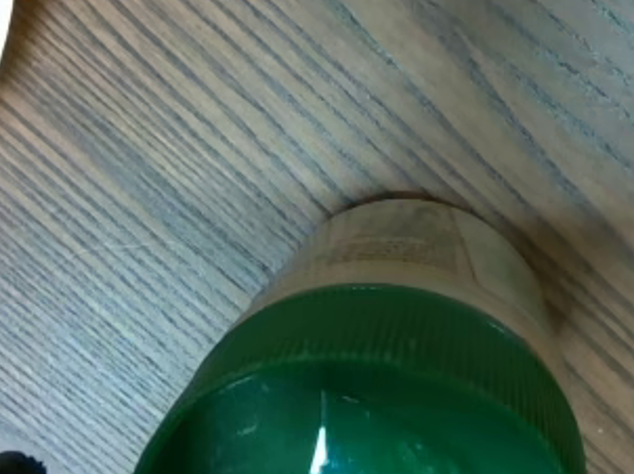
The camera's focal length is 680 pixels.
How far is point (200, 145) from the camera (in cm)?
16.5
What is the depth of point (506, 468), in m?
0.09
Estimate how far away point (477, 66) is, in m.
0.15
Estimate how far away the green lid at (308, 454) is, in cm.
9.0
